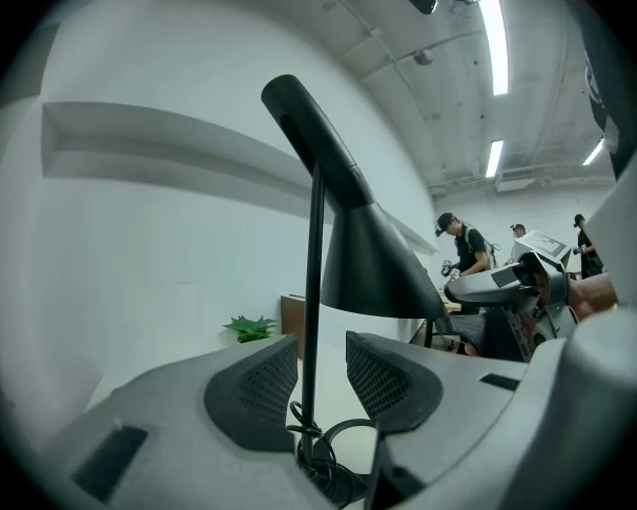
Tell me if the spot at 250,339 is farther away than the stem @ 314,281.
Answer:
Yes.
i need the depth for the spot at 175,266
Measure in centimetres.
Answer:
Roughly 37.2 cm from the viewpoint.
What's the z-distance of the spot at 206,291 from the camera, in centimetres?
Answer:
43.2 cm from the camera.
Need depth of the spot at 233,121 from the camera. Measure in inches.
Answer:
14.1 in or so.
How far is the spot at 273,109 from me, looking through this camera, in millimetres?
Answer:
It's about 115 mm away.
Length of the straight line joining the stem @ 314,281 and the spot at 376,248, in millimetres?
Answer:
Roughly 56 mm in a straight line.
